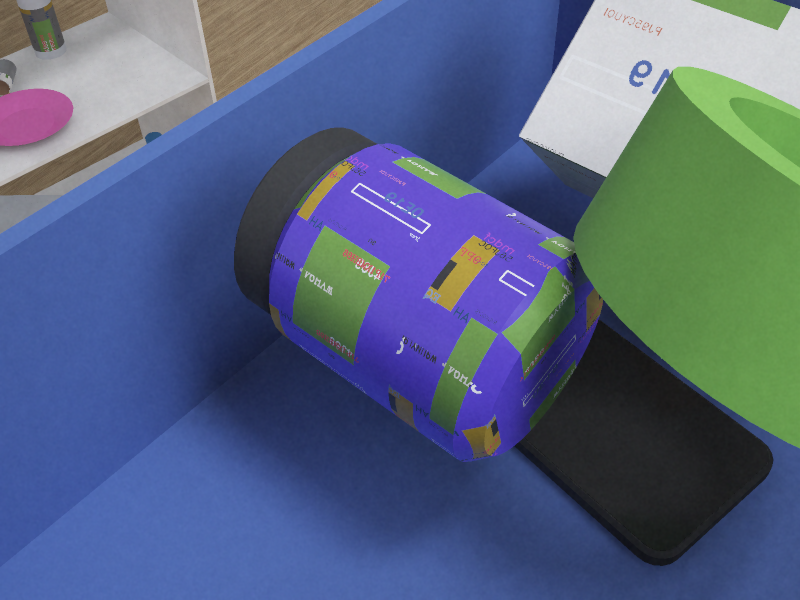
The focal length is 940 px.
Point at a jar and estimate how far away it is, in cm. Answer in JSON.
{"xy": [417, 289], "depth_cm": 24.6}
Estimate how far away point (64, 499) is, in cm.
33.7
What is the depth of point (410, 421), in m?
0.263
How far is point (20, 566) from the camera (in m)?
0.327
